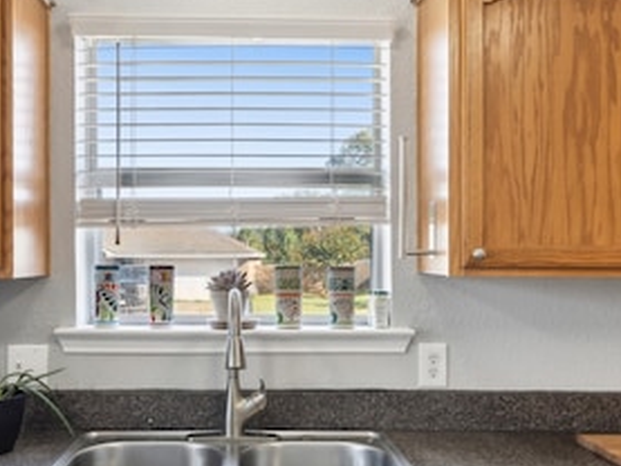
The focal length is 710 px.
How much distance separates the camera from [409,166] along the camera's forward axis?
2118 millimetres

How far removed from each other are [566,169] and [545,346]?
59 cm

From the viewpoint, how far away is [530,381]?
2.11 metres

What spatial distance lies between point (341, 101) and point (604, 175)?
0.74 meters

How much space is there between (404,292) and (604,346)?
583 mm

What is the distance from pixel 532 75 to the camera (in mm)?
1766

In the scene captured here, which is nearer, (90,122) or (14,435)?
(14,435)

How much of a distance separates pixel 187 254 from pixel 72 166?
0.73 m

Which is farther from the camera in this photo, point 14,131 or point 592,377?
point 592,377

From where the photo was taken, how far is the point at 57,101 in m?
2.00

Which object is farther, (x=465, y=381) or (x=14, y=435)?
(x=465, y=381)

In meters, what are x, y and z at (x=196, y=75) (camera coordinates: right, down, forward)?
(-0.34, -0.46, 2.08)

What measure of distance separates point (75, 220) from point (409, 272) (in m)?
0.98

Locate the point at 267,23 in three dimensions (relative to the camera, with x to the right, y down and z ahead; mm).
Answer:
(-128, -598, 2053)

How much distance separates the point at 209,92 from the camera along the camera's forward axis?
6.84 ft

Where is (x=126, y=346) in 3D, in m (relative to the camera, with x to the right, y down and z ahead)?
(-0.53, 0.32, 1.98)

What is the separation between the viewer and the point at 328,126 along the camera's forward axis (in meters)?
2.12

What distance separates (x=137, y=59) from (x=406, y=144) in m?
0.82

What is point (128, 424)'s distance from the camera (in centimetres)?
196

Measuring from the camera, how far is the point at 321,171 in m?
2.11

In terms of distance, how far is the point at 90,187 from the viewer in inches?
79.7
